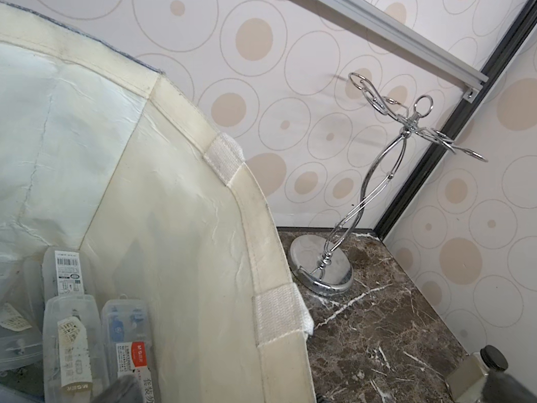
Please estimate how far the canvas bag located at x=8, y=140 lies ahead of the gripper tips along its pointing axis. Answer: 9.6 in
Would a move to the left bring the gripper in line with the canvas bag located at x=8, y=140? Answer: yes
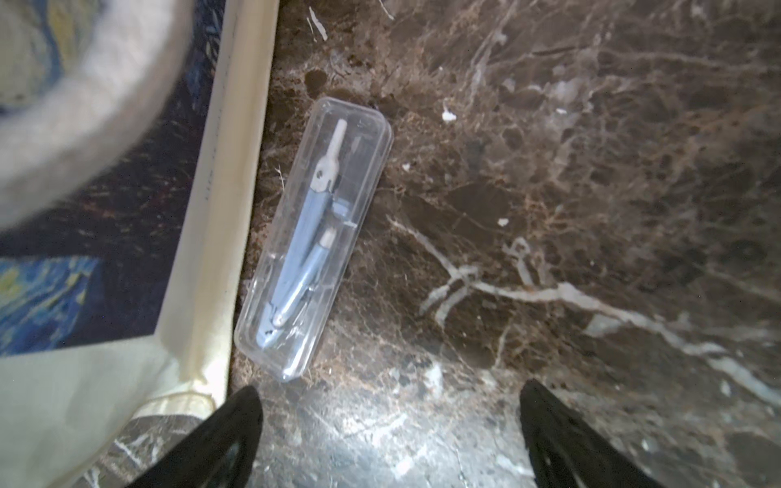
Please estimate how far the case located at x=348, y=136 lies ahead of the gripper tips along its pointing axis. Answer: 3.3 in
Would a move to the left bring the gripper in line with the case located at x=348, y=136? Answer: yes
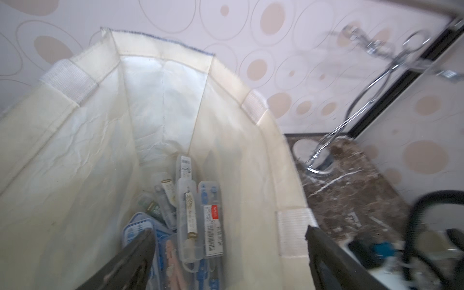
Please estimate how far the canvas bag located at x=142, y=100 lies ahead of the gripper tips along its pointing axis. Answer: 8.9 in
Would a move to the left bring the gripper in line with the canvas bag located at x=142, y=100? Answer: yes
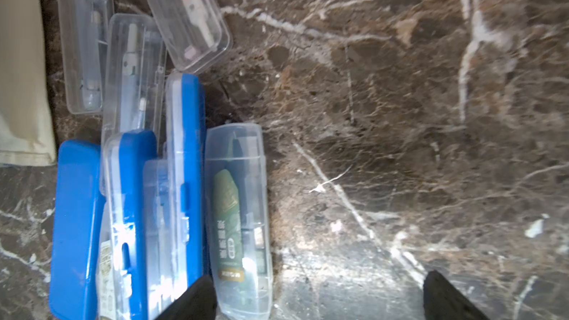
Please estimate how far the blue case located at x=80, y=201 lies ahead of the gripper tips along its pointing axis. Answer: 4.1 in
Would a move to the left bring the gripper in line with the blue case located at x=80, y=201? Answer: yes
